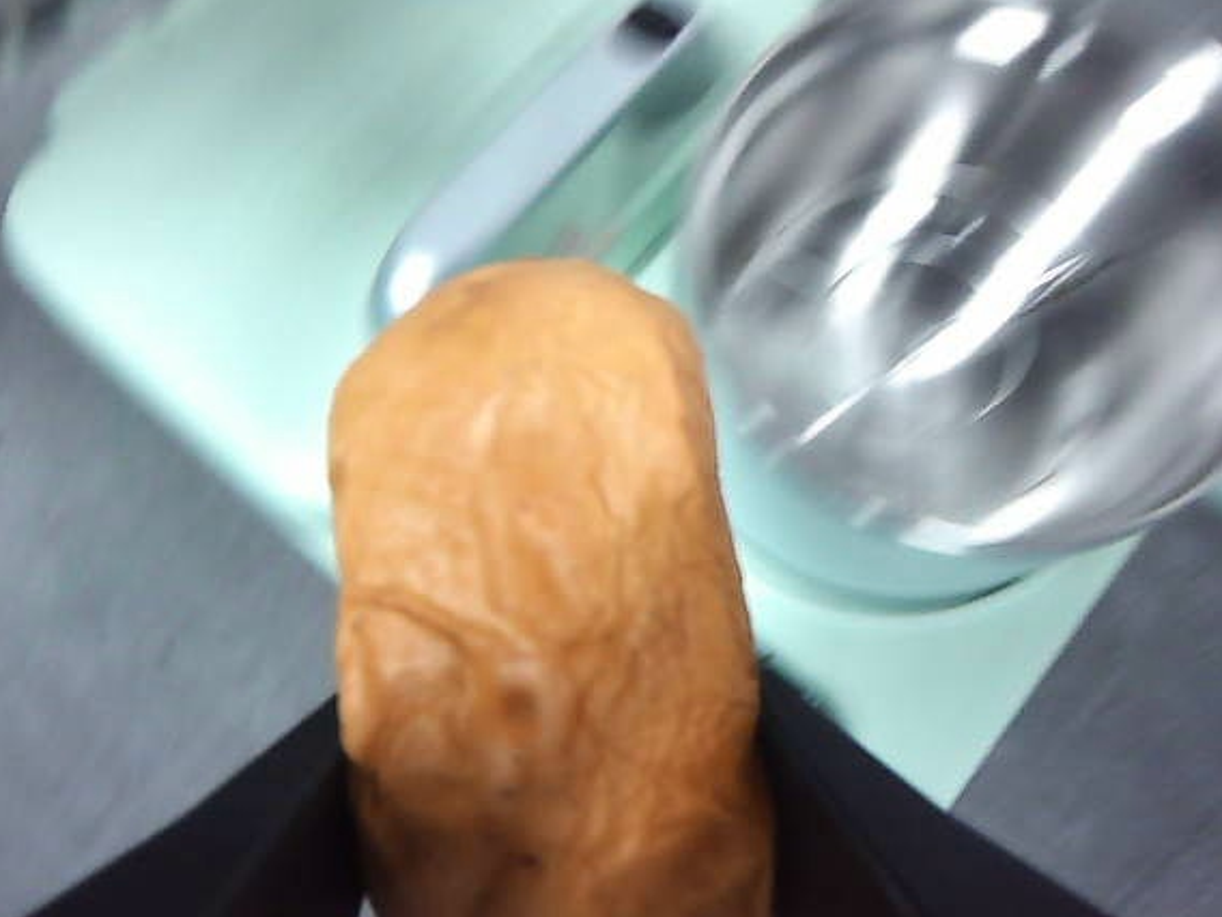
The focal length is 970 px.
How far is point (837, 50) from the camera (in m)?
0.245
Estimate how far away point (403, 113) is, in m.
0.315
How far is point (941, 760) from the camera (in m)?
0.289
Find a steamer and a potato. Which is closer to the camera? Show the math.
Steamer: at (975, 304), depth ≈ 28.8 cm
Potato: at (549, 642), depth ≈ 9.4 cm
Comparison: 9.4 < 28.8
Closer to the camera: potato
